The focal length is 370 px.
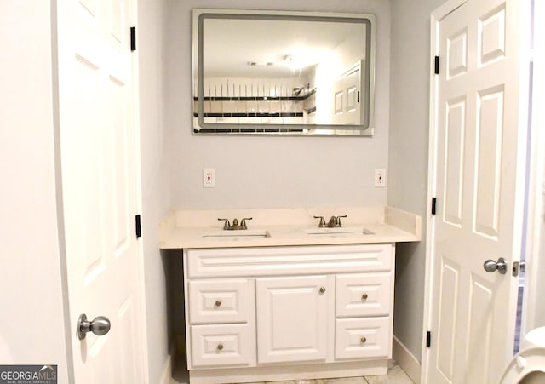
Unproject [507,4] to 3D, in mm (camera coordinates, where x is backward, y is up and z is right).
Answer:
(-1396, 716, 900)

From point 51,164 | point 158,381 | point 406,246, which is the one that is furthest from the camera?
point 406,246

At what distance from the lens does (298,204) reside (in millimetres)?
2547

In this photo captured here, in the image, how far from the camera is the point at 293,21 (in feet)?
7.99

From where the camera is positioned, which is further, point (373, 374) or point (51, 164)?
point (373, 374)

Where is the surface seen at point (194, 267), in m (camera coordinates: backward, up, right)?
(-2.03, -0.42, -0.43)

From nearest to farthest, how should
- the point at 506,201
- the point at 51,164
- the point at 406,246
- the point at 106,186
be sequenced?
the point at 51,164
the point at 106,186
the point at 506,201
the point at 406,246

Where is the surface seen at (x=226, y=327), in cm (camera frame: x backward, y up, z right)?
(-207, -77, -26)

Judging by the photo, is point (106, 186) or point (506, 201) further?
point (506, 201)

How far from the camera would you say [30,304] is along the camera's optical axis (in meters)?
0.78

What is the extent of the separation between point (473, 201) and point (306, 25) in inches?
61.6

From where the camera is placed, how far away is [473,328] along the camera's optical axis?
5.35ft

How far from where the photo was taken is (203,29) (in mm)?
2367

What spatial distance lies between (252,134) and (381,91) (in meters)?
0.94

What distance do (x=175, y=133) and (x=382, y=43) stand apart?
5.03 ft

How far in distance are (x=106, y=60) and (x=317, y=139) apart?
1584mm

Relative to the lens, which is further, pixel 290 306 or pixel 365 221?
pixel 365 221

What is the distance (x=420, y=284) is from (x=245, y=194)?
4.01ft

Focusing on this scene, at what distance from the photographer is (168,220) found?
2.15 metres

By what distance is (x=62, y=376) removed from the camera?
0.85 meters

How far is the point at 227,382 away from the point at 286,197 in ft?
3.95

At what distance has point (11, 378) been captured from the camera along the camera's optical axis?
751mm

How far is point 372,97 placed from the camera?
8.20 feet
